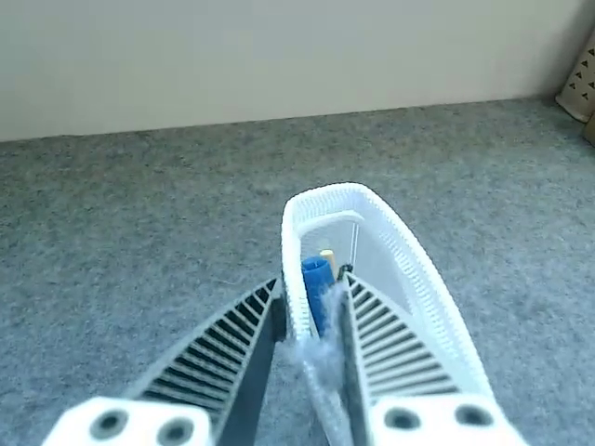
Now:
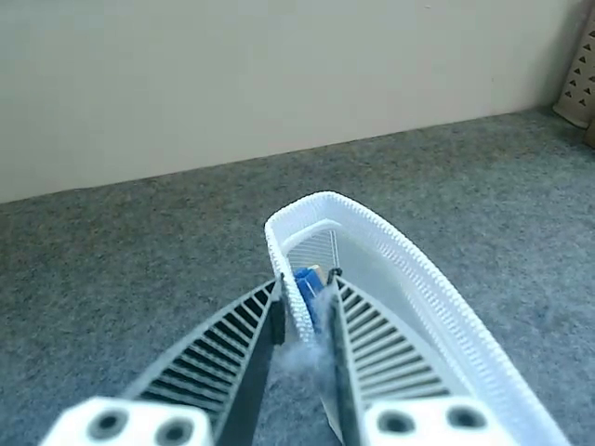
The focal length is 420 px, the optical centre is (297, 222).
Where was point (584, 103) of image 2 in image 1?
[587, 97]
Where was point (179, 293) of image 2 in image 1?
[169, 252]
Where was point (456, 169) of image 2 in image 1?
[453, 152]
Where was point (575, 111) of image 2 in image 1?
[577, 104]
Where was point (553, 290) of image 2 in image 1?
[534, 280]
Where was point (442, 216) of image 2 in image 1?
[435, 199]
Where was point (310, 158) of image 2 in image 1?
[308, 126]
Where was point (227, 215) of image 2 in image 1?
[221, 177]
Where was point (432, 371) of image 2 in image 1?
on the gripper
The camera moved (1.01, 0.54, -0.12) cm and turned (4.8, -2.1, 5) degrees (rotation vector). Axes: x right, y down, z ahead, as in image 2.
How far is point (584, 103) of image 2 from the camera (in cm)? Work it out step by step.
Same point in image 1: (587, 97)
Lens distortion: small
Corrected for the turn = (587, 97) rotated by (-4.8, 2.1, -5) degrees = (592, 106)
Parallax in x = 592 - 584 = 8 px, too small to triangulate
Depth ≈ 61.2 cm
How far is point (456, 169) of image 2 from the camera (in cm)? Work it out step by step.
Same point in image 1: (453, 152)
Lens distortion: small
Corrected for the turn = (453, 152) rotated by (-4.8, 2.1, -5) degrees = (464, 173)
Parallax in x = 464 - 456 = 8 px, too small to triangulate
Depth ≈ 54.8 cm
